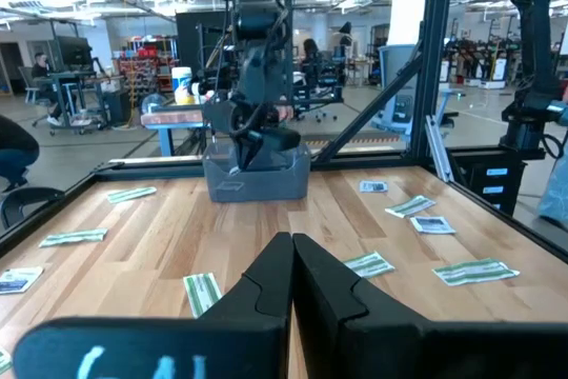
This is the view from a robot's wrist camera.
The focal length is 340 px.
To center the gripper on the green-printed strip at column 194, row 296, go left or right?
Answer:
Left
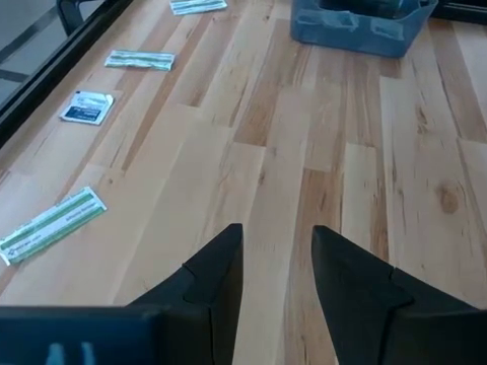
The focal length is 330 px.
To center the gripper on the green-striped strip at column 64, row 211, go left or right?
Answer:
Left
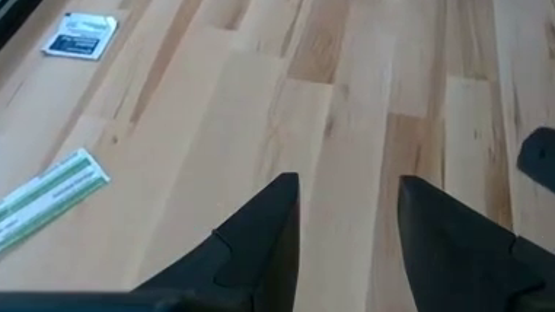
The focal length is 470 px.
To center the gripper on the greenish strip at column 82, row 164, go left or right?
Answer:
Left
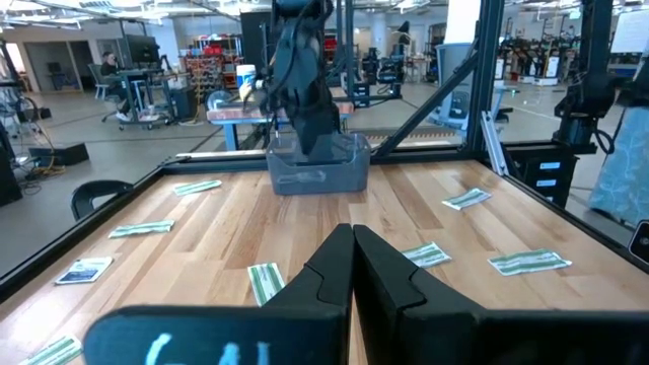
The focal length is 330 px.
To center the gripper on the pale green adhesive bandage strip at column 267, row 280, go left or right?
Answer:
Left
